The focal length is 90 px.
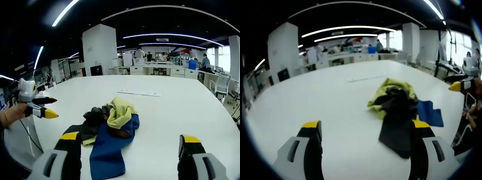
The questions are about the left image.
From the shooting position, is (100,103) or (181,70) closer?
(100,103)

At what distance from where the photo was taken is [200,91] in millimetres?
443

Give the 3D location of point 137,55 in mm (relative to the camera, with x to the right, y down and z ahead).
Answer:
(828, -1703, 3971)

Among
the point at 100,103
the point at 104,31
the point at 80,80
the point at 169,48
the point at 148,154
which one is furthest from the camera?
the point at 169,48

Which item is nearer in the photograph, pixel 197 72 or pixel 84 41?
pixel 197 72

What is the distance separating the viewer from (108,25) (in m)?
2.79

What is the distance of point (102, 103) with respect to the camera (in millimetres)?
470

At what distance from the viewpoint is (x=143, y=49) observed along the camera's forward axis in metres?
5.83

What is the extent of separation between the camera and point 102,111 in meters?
0.29

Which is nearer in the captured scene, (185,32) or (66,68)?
(185,32)

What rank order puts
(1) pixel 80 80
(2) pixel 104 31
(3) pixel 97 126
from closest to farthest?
(3) pixel 97 126 < (1) pixel 80 80 < (2) pixel 104 31

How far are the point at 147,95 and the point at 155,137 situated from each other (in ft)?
1.02

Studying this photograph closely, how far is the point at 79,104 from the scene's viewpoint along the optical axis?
1.597 ft

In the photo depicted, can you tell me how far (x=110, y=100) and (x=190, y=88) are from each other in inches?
24.44

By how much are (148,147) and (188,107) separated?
289 millimetres

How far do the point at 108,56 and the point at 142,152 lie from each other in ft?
10.36

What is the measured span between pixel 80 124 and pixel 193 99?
0.60m

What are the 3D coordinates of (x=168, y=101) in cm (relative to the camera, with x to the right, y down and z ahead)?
(25.0, 5.8, 40.2)

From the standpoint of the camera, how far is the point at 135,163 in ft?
0.48

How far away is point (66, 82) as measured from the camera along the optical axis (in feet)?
4.69

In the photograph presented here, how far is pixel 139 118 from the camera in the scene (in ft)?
1.03

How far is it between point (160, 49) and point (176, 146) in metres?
6.62

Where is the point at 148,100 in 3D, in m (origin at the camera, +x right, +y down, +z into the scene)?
(0.152, 0.056, 0.441)
